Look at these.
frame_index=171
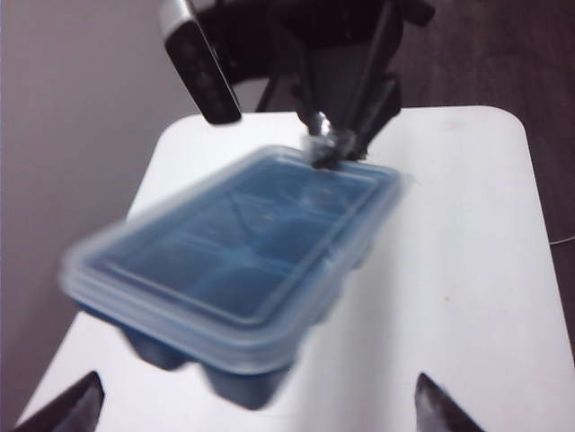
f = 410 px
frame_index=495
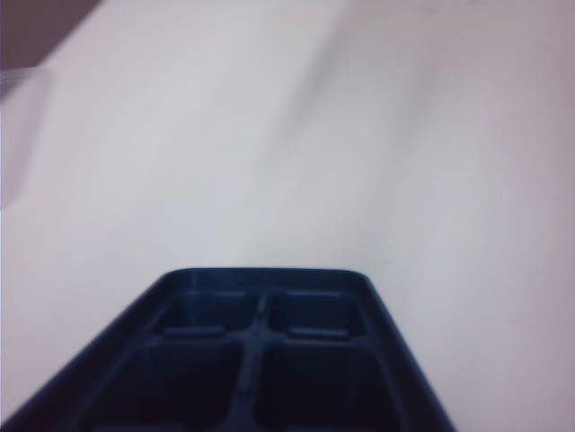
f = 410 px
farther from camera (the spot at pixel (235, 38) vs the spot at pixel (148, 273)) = the spot at pixel (235, 38)
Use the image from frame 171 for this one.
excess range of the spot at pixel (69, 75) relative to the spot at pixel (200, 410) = 43 cm
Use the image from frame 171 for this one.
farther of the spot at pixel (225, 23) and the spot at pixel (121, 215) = the spot at pixel (121, 215)
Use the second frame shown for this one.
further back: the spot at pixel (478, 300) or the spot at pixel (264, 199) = the spot at pixel (264, 199)
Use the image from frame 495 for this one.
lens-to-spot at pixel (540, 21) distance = 34 cm
